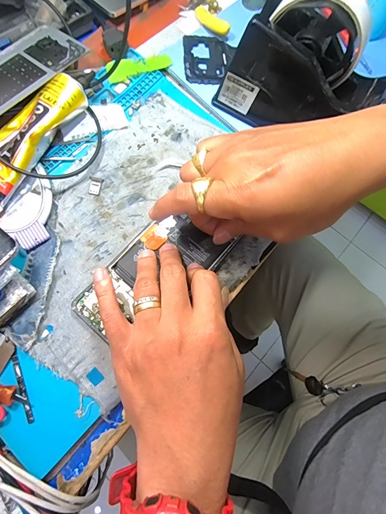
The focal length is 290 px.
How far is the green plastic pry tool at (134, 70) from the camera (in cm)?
31.7
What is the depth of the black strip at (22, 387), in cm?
23.3
